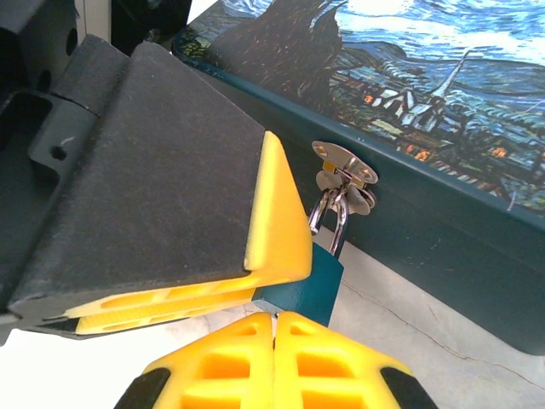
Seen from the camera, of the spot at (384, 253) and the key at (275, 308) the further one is the spot at (384, 253).
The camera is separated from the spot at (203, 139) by 72 millimetres.
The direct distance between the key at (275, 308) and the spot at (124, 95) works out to 67 millimetres.
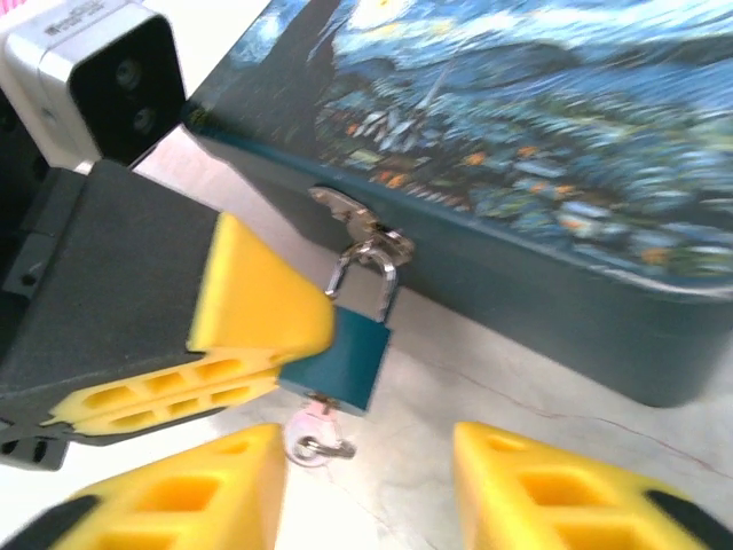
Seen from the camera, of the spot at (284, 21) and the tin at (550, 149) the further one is the spot at (284, 21).
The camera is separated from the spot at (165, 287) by 95 millimetres.
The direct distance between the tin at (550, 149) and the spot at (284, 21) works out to 116 millimetres.
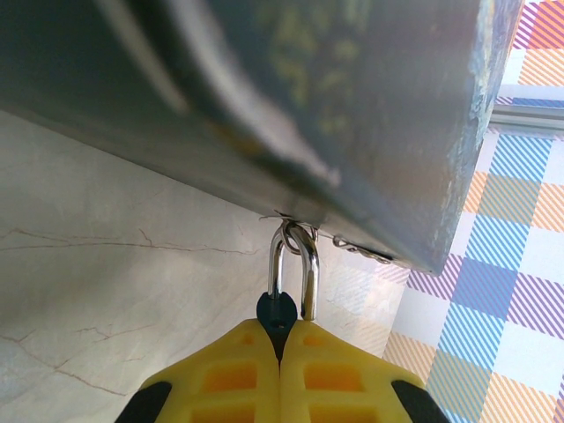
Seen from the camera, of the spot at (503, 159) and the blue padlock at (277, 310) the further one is the spot at (503, 159).
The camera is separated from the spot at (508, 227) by 636 millimetres.
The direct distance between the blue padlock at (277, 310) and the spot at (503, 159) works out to 747 millimetres.
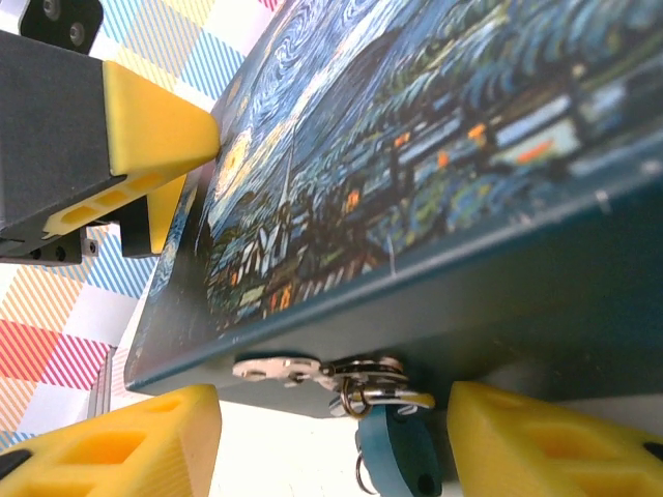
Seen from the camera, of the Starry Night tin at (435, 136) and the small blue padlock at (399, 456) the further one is the small blue padlock.
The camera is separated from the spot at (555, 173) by 36 millimetres.
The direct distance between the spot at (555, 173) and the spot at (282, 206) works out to 52 millimetres.
